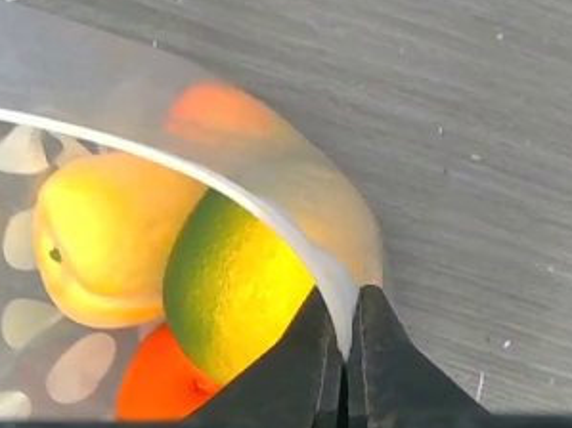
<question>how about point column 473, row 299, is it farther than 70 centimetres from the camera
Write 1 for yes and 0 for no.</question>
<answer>0</answer>
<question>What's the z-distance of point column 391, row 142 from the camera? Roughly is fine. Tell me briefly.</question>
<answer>37 centimetres from the camera.</answer>
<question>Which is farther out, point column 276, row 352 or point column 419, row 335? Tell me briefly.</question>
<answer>I'd go with point column 419, row 335.</answer>
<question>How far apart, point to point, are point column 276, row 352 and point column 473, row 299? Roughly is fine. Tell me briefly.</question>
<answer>approx 26 centimetres</answer>
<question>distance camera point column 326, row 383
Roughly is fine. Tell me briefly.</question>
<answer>9 centimetres.</answer>
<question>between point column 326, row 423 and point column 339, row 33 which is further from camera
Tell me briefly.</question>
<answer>Probably point column 339, row 33.</answer>
